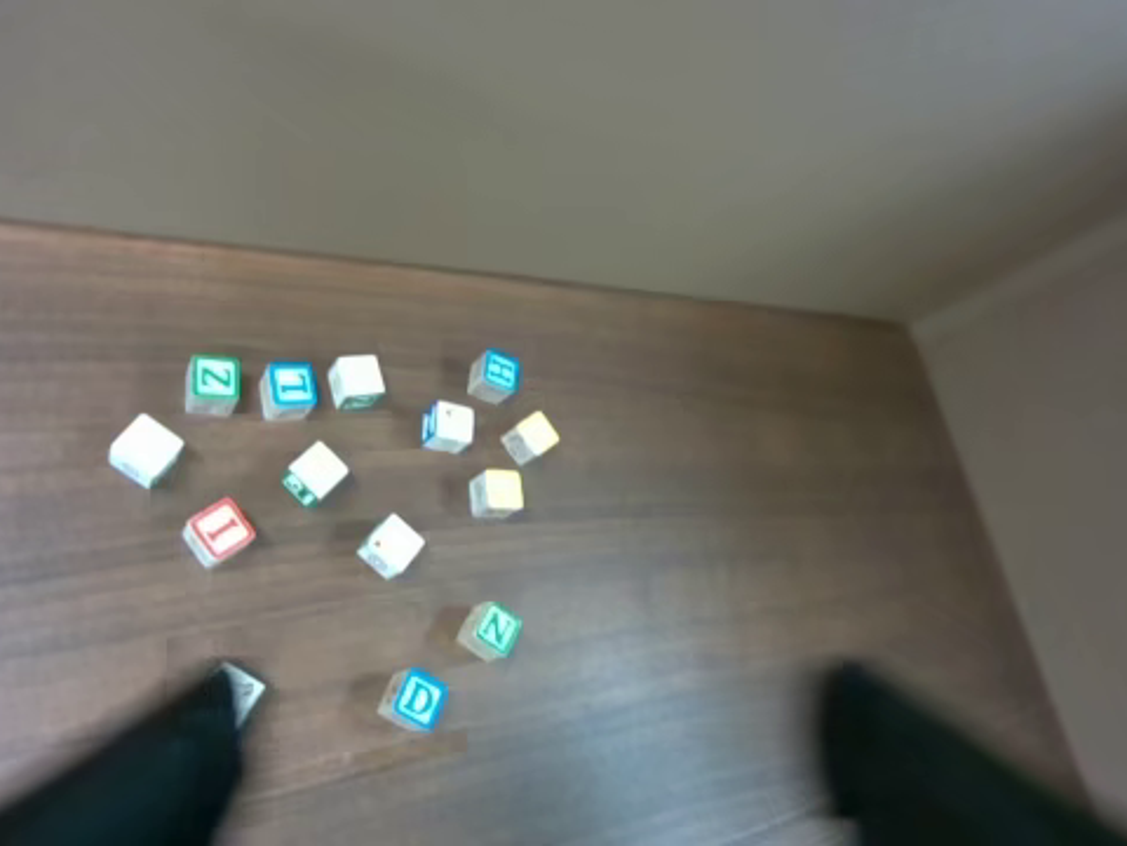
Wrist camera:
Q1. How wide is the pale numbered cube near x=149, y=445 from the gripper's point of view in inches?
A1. 1.4 inches.

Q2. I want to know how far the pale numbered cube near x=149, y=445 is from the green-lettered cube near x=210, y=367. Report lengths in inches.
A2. 2.6 inches.

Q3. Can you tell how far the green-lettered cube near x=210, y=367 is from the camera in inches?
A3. 19.9 inches.

